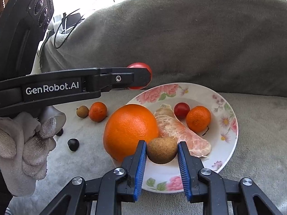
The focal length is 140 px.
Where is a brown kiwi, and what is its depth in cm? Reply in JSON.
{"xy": [162, 150], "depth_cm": 11.4}
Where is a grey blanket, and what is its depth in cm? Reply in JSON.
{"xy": [273, 148], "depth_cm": 14.6}
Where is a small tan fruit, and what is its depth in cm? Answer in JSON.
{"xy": [82, 111], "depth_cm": 27.3}
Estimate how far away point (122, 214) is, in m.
0.13
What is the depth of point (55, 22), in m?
0.28
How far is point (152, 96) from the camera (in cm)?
24.3
